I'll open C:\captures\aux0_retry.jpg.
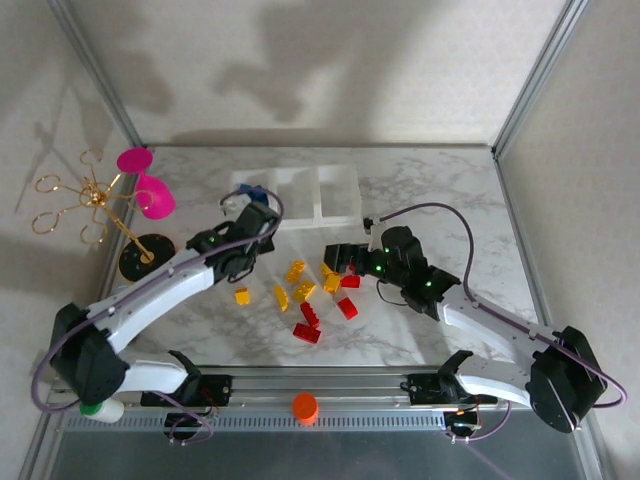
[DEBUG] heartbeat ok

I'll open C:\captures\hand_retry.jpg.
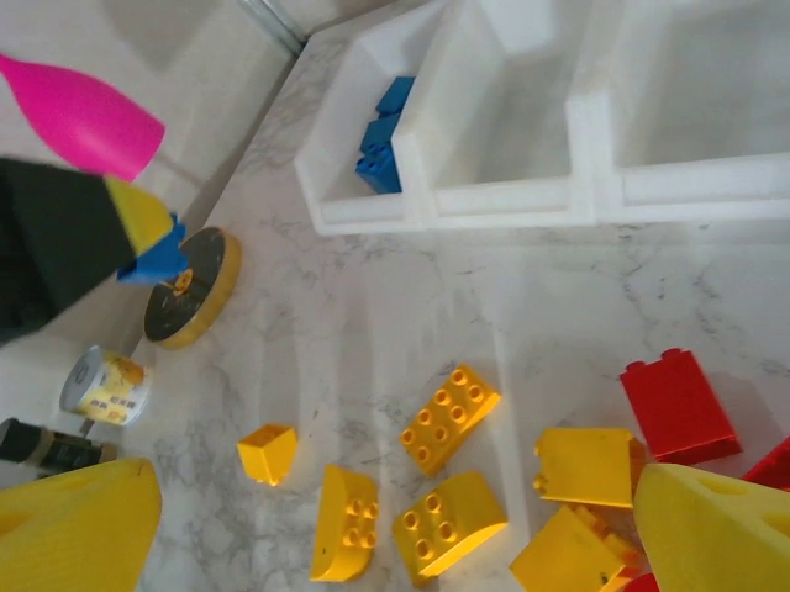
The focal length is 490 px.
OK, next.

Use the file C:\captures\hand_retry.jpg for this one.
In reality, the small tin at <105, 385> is 89 millimeters wide.
